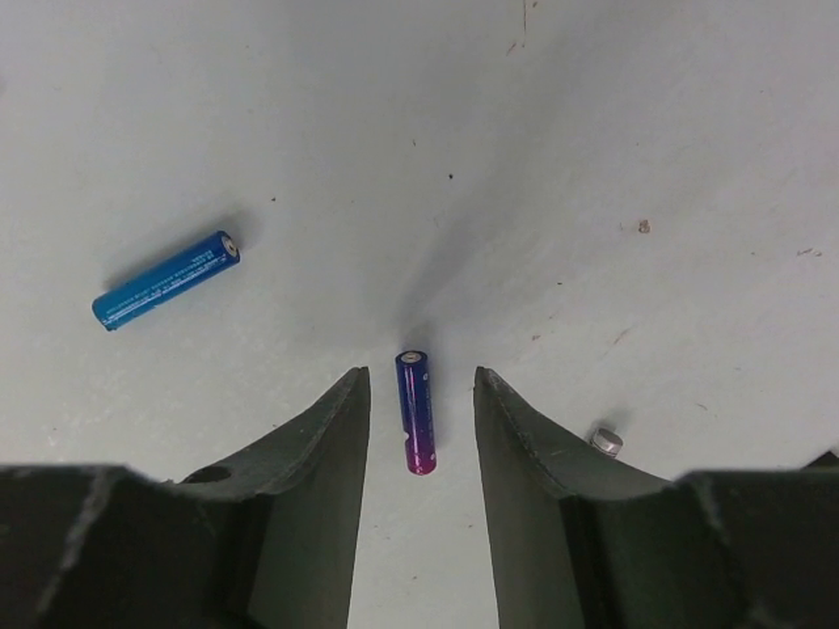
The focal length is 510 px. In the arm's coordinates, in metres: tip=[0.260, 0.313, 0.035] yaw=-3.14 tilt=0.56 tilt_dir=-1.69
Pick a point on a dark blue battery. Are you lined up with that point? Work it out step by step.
Dark blue battery: at (412, 363)
Where the gripper would land: (418, 355)
Offset right in the picture ≈ -0.002 m
Offset up in the picture ≈ -0.002 m
Picture right, in the arm's axes = (cos(yaw), sin(yaw)) = (cos(-3.14), sin(-3.14)) = (-1.000, -0.002)
Picture up, in the arm's axes = (-sin(yaw), cos(yaw)) = (0.002, -1.000)
Move = offset right × picture right + offset up × picture up = -0.002 × (-1.000, -0.002) + (-0.002) × (0.002, -1.000) = (0.002, 0.002) m
Target = tip + move = (0.260, 0.313) + (0.002, 0.002) = (0.262, 0.315) m
Length of the move = √(0.002² + 0.002²) = 0.003 m
Lined up (within 0.02 m)? 0.003 < 0.02, so yes
